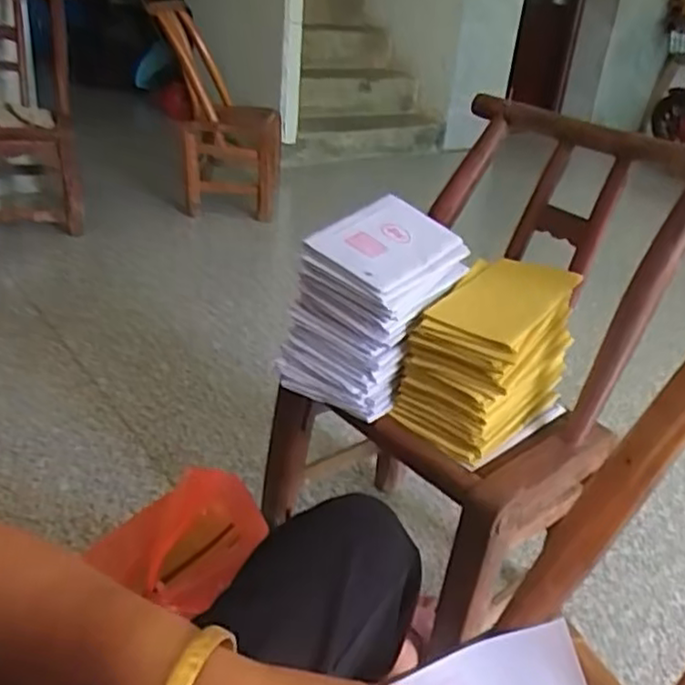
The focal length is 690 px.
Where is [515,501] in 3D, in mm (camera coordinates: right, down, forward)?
(182, 167, 734)

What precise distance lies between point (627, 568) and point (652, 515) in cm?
17.0

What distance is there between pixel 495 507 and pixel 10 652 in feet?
1.73

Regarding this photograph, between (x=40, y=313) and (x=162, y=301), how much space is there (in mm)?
281

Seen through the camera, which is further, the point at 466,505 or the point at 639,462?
the point at 466,505

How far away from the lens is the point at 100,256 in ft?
6.67

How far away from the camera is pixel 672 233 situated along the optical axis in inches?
31.70

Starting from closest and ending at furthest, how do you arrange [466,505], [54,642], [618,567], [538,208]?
[54,642], [466,505], [538,208], [618,567]

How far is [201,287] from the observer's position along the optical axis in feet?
5.95

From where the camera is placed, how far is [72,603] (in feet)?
1.00

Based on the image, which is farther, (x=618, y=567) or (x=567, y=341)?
(x=618, y=567)

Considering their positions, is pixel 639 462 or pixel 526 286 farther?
pixel 526 286

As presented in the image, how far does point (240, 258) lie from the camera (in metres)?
1.97

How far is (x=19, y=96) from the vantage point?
6.704 ft

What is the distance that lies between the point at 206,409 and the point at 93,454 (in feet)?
0.74

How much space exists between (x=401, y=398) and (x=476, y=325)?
0.443 feet

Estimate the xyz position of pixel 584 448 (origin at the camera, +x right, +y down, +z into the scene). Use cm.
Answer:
(29.5, 12.9, 84.2)

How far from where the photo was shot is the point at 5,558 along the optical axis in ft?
1.11

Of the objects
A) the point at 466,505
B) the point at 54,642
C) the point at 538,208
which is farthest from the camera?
the point at 538,208

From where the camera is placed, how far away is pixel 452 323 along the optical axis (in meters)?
0.84

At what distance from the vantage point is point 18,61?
2.00 metres

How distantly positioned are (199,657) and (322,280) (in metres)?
0.59

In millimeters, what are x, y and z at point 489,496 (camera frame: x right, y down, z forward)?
(156, 163, 736)
